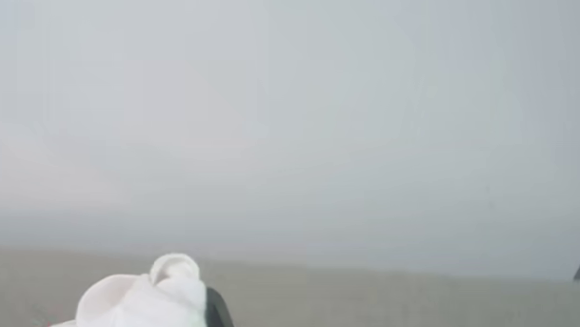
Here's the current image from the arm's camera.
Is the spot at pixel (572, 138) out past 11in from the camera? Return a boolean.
True
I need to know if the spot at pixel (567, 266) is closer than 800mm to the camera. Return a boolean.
True
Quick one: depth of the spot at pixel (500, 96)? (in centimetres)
Around 45.4cm
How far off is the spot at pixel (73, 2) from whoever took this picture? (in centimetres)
Around 43.1cm
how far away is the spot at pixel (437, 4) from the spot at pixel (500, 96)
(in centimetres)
Around 10.1cm
